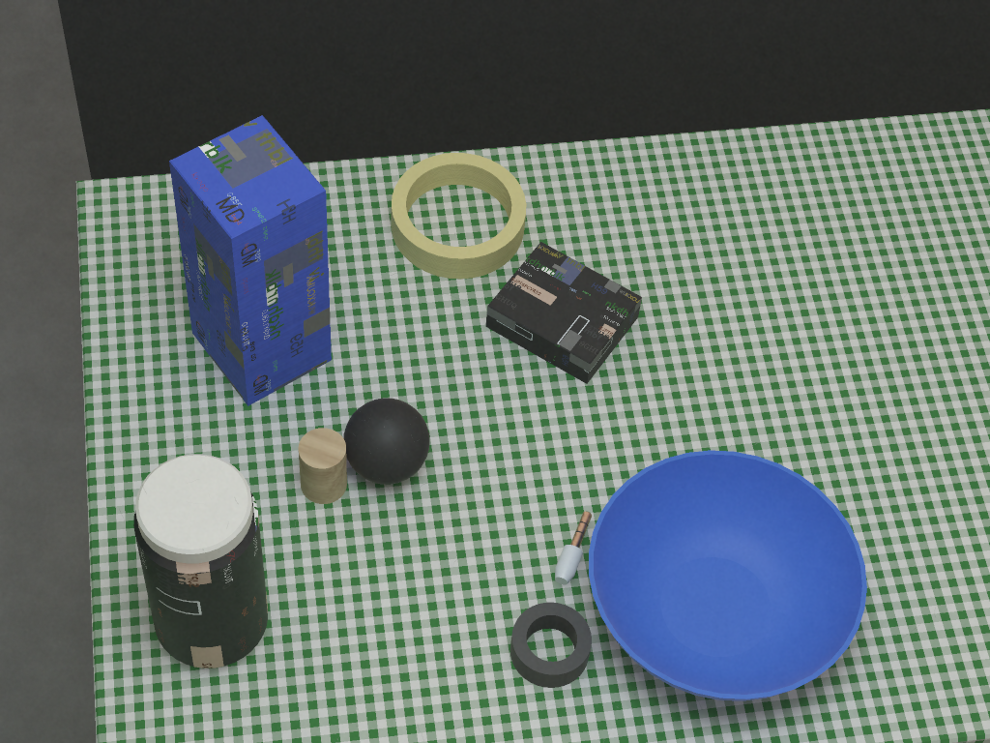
Of the two, the box at (254, 257) and the roll of tape at (466, 175), the one nearest the camera is the box.
Straight-line distance, the roll of tape at (466, 175) to the box at (254, 257): 1 ft.
